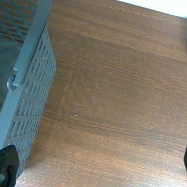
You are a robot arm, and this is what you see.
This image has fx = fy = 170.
Q1. Give the along-axis distance from the fingertip plane to the basket seen at <25, 104>. Use inches. Just the number.
A1. 7

Q2. How far across, left or right, is the basket seen at <25, 104> from the jaws in inches? Just the number. Positive means left.
A2. +5

